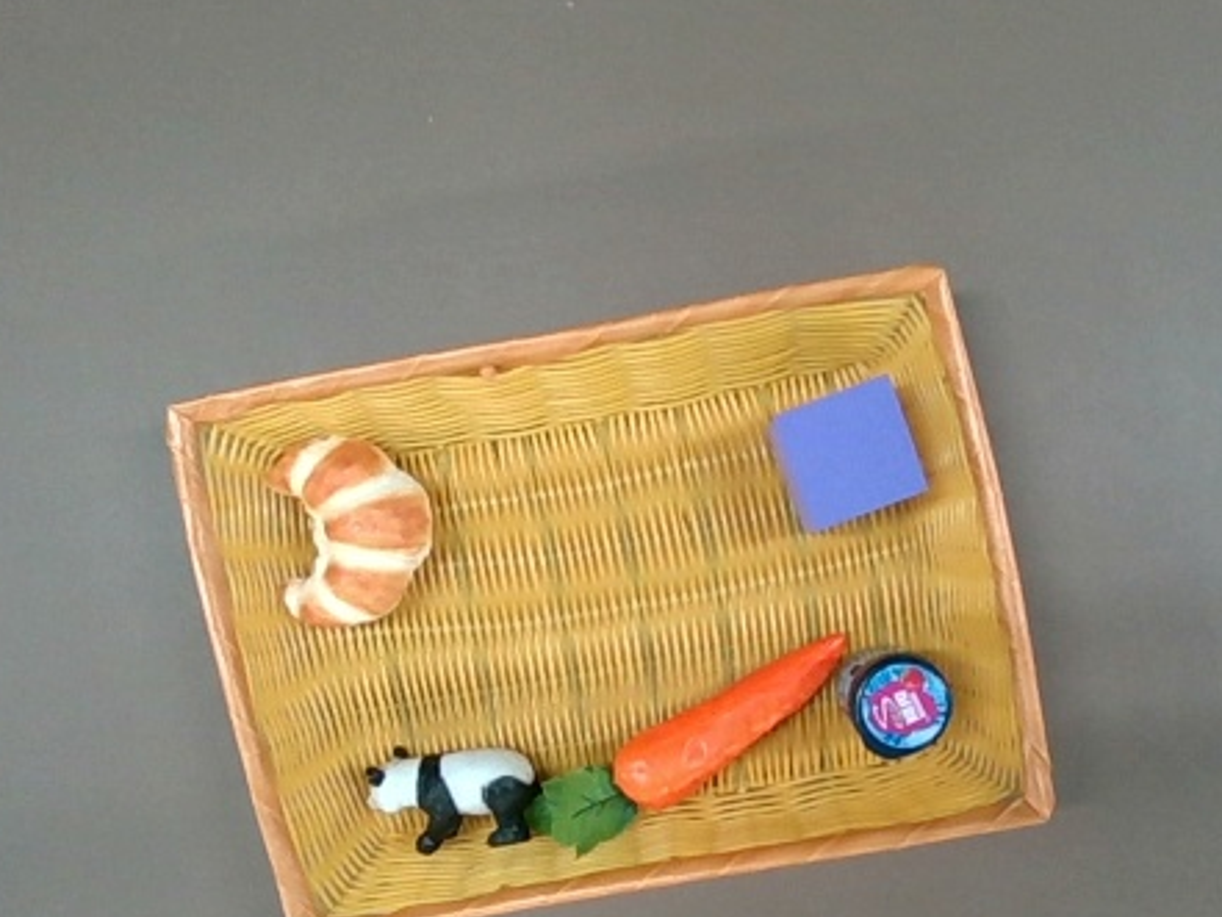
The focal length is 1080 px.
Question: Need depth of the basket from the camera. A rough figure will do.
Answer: That's 23 in.

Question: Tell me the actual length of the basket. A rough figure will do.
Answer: It comes to about 16 in.

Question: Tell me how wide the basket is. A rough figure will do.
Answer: Looks like 11 in.

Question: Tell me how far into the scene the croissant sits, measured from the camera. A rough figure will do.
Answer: 21 in from the camera.

